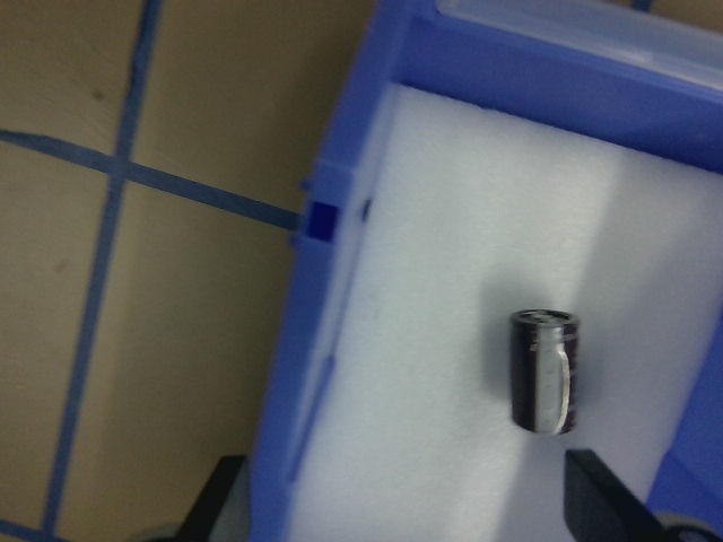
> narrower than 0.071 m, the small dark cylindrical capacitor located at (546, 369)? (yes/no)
yes
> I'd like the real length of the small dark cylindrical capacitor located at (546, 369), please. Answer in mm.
62
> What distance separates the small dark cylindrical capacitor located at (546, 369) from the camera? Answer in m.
0.254
